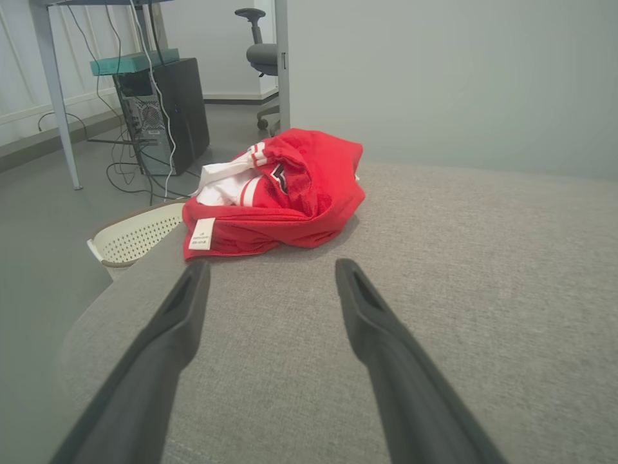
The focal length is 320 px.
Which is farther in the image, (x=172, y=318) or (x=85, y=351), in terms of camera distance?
(x=85, y=351)

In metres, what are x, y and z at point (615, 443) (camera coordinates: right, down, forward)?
(0.164, 0.112, 0.165)

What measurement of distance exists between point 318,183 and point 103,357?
22.5 centimetres

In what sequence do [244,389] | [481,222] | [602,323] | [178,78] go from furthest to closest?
[178,78] → [481,222] → [602,323] → [244,389]

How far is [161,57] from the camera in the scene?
1.16 meters

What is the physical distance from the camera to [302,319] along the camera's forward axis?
0.777ft

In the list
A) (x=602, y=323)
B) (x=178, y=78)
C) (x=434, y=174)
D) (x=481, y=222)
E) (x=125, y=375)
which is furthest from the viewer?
(x=178, y=78)

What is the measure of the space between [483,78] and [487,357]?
0.56 metres

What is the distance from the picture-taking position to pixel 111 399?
5.6 centimetres

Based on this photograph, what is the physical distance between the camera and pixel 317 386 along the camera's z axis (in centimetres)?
19.6

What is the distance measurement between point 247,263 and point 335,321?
4.01 inches

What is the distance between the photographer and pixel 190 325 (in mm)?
77

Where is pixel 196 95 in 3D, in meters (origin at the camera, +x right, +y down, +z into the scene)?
(-0.491, -0.595, 1.352)

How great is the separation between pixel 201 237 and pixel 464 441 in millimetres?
252

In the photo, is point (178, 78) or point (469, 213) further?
point (178, 78)

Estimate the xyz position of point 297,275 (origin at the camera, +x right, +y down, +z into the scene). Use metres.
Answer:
(-0.010, 0.038, 0.274)

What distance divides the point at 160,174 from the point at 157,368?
134.4 cm

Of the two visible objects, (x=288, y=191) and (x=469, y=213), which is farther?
(x=469, y=213)

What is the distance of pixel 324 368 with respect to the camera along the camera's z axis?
0.671 ft

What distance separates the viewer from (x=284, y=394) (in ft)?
0.63

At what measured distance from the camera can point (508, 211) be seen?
1.142 feet

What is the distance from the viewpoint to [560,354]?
205 millimetres

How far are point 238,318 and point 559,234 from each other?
30.1 centimetres
